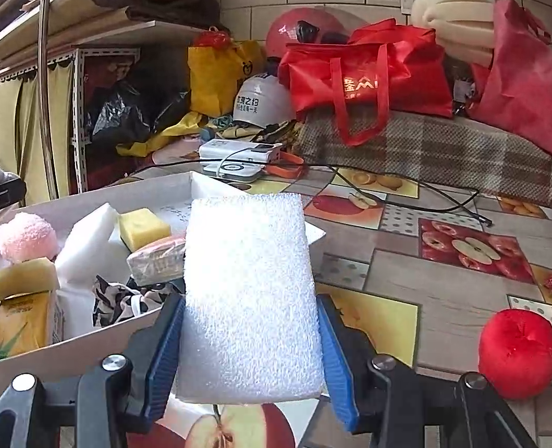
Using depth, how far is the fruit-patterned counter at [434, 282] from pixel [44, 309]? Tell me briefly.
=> About 33.6 cm apart.
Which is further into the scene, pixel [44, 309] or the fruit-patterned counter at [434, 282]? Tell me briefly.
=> That would be the fruit-patterned counter at [434, 282].
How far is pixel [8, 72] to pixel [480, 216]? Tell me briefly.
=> The distance is about 185.4 cm.
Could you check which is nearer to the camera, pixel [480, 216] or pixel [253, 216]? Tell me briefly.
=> That's pixel [253, 216].
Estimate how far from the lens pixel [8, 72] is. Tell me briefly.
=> Looks like 101.6 cm.
